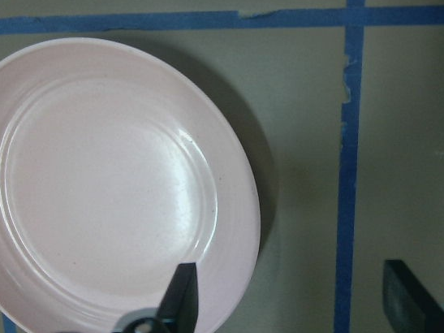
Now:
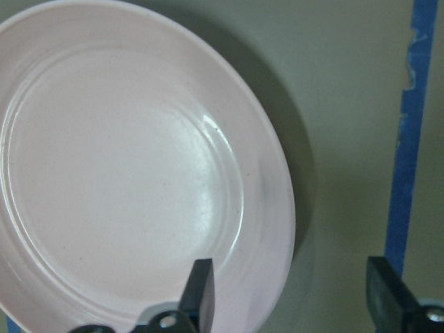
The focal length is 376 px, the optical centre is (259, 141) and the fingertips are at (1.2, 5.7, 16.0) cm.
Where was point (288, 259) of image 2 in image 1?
[256, 249]
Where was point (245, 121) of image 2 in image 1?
[215, 134]
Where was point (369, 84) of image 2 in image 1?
[315, 100]
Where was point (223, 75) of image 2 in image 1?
[195, 96]
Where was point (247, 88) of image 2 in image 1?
[216, 107]
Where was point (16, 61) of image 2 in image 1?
[13, 91]
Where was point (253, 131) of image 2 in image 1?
[222, 142]
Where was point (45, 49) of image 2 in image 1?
[38, 79]
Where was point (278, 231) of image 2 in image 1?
[247, 224]
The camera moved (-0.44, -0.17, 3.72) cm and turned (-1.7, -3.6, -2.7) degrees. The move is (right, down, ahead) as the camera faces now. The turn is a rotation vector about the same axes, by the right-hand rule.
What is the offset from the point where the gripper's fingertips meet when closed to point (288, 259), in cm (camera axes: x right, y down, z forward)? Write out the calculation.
Match in image 1: (256, 249)
Lens distortion: small
Corrected for the turn = (256, 249) rotated by (1.7, 3.6, 2.7) degrees = (275, 237)
Disparity in y = 237 - 259 = -22 px
Pixels from centre = 237 - 141 = 96 px
Depth = (focal length * move down - pixels from centre * move ahead) / disparity = (376 * (-0.17) - 96 * 3.72) / (-22) = (-63.92 - 357.12) / (-22) = -421.04 / (-22) = 19.1 cm
Right of the camera = (x - centre x) * depth / focal length = (288 - 259) * 19.1 / 376 = 1.5 cm
Down from the camera = (y - centre y) * depth / focal length = (259 - 141) * 19.1 / 376 = 6.0 cm
From the fingertips = (right, down, depth) - fingertips = (1.5, 6.0, 19.1) - (1.2, 5.7, 16.0) = (0.3, 0.3, 3.1) cm
If I closed now, would that point be between the fingertips? no
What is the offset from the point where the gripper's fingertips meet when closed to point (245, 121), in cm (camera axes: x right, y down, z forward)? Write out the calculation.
Match in image 1: (215, 134)
Lens distortion: small
Corrected for the turn = (215, 134) rotated by (1.7, 3.6, 2.7) degrees = (239, 121)
Disparity in x = 239 - 245 = -6 px, too small to triangulate
Depth: about 18.0 cm
Right of the camera = (x - centre x) * depth / focal length = (245 - 259) * 18.0 / 376 = -0.7 cm
Down from the camera = (y - centre y) * depth / focal length = (121 - 141) * 18.0 / 376 = -1.0 cm
From the fingertips = (right, down, depth) - fingertips = (-0.7, -1.0, 18.0) - (1.2, 5.7, 16.0) = (-1.9, -6.7, 2.0) cm
If I closed now, would that point be between the fingertips? no
